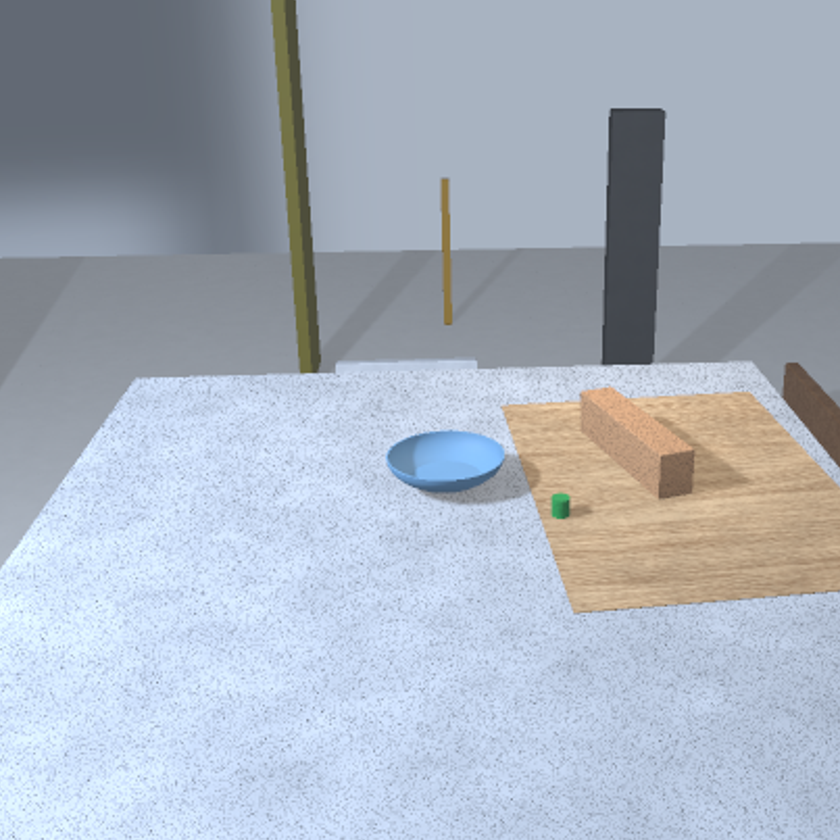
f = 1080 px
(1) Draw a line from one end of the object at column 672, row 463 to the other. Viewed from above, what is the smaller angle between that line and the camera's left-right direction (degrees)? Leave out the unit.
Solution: 73
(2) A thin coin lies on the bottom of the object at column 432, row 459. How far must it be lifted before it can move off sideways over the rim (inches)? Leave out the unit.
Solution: 1
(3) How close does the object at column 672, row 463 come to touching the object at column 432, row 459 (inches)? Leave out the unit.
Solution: 5
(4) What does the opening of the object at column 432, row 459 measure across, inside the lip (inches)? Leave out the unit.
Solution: 4
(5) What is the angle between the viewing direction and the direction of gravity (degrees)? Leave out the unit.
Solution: 67
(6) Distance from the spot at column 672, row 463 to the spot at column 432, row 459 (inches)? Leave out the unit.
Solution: 10
